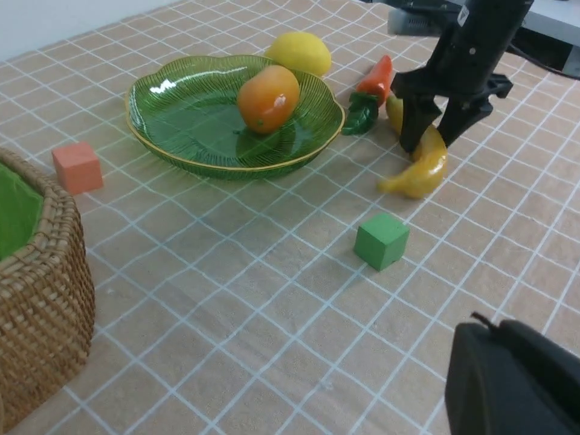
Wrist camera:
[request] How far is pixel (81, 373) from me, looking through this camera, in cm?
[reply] I'd say 41.8cm.
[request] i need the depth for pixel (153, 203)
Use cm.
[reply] About 57.9cm.
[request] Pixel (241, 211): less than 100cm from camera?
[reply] Yes.
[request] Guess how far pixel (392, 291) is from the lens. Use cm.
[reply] Close to 51.9cm.
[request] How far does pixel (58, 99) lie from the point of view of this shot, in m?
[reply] Somewhere near 0.713m.
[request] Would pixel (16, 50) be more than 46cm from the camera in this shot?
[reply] Yes.
